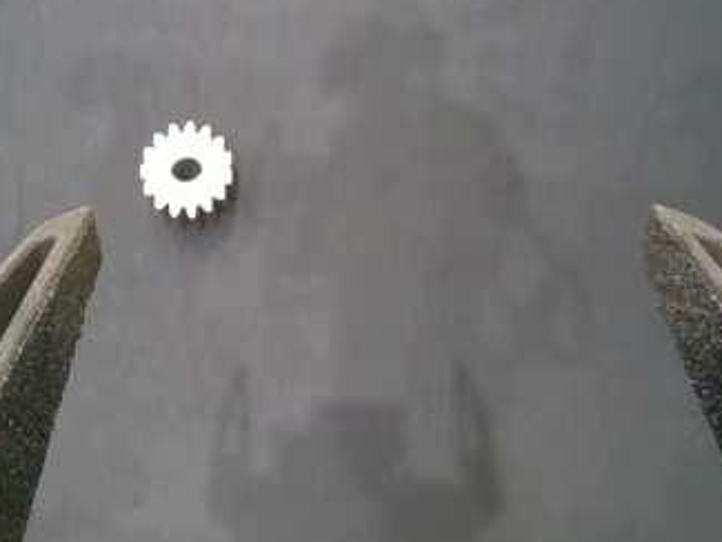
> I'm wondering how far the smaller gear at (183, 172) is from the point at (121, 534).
about 6.6 inches
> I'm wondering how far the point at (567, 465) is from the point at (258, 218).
about 7.1 inches
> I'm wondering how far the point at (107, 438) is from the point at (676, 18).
about 13.5 inches
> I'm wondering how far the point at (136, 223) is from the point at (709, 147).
about 11.0 inches
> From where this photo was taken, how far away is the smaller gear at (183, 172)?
about 12.9 inches
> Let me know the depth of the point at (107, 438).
about 12.8 inches
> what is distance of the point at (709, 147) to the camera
about 14.2 inches
